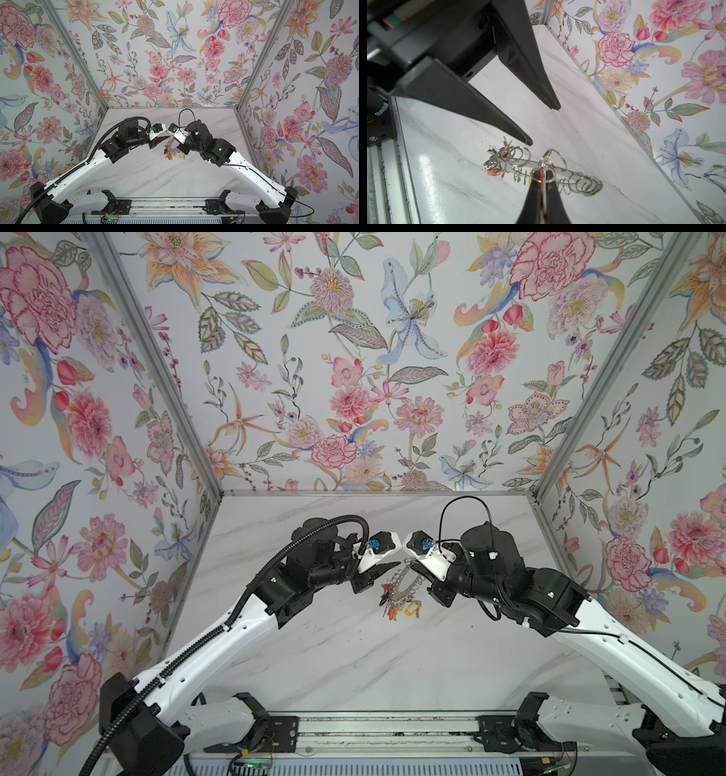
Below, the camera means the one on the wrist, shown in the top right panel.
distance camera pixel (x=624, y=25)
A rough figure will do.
Maybe 49 cm.
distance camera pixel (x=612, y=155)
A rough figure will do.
Maybe 48 cm.
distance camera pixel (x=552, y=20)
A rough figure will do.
Maybe 77 cm.
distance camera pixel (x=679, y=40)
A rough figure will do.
Maybe 39 cm.
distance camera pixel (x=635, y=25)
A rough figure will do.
Maybe 46 cm.
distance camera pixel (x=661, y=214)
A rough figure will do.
Maybe 43 cm.
